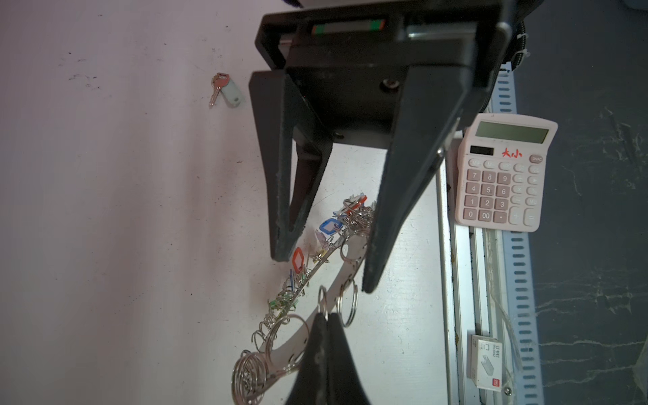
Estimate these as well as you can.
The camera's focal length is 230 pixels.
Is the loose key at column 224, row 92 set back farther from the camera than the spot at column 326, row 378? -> yes
